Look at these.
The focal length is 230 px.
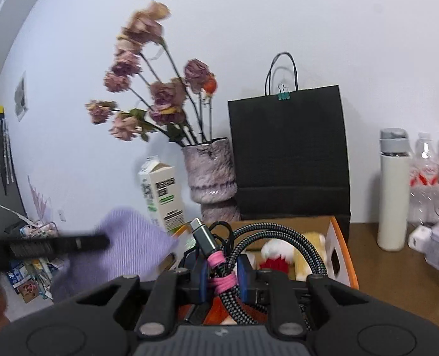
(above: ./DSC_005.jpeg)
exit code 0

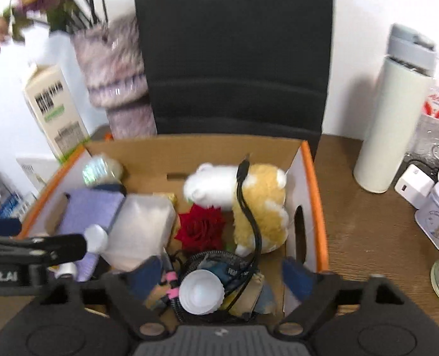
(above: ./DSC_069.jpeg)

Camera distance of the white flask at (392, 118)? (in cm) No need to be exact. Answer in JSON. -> {"result_cm": 22}
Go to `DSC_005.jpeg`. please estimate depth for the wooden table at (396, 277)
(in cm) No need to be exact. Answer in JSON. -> {"result_cm": 28}
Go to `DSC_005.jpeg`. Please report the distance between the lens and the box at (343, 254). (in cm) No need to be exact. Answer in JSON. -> {"result_cm": 29}
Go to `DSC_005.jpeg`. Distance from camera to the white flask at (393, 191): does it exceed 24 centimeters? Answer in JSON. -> {"result": true}
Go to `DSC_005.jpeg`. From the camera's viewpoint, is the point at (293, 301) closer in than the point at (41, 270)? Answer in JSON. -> {"result": true}
